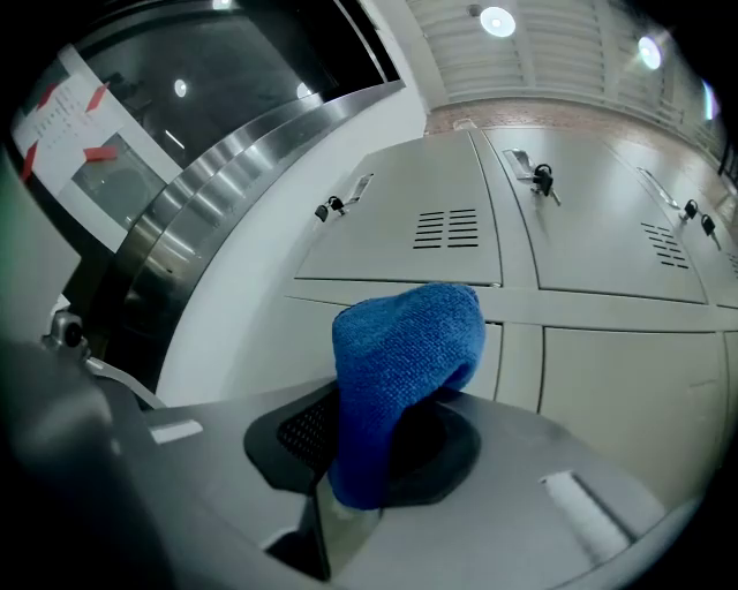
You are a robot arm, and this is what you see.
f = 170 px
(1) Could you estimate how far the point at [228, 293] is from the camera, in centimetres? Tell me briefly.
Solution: The range from the camera to the point at [228, 293] is 23.3 cm.
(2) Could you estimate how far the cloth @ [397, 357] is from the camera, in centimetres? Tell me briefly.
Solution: The range from the camera to the cloth @ [397, 357] is 6.5 cm.
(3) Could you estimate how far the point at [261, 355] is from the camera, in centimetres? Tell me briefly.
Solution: The range from the camera to the point at [261, 355] is 20.3 cm.
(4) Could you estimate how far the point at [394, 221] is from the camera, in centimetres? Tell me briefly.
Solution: The range from the camera to the point at [394, 221] is 21.8 cm.
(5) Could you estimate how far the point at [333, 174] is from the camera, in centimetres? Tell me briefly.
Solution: The range from the camera to the point at [333, 174] is 39.7 cm.
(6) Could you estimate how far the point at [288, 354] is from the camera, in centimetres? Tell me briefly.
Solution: The range from the camera to the point at [288, 354] is 18.2 cm.
